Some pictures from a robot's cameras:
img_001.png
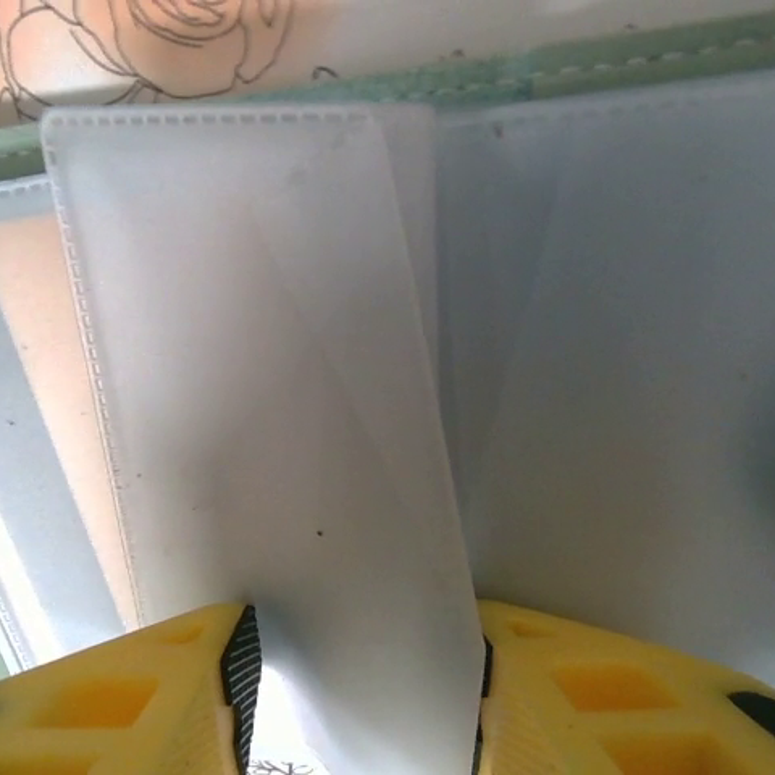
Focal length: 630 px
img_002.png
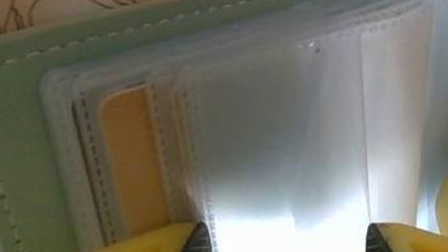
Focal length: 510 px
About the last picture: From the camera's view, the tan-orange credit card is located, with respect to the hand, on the left.
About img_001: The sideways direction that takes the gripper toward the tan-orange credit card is left.
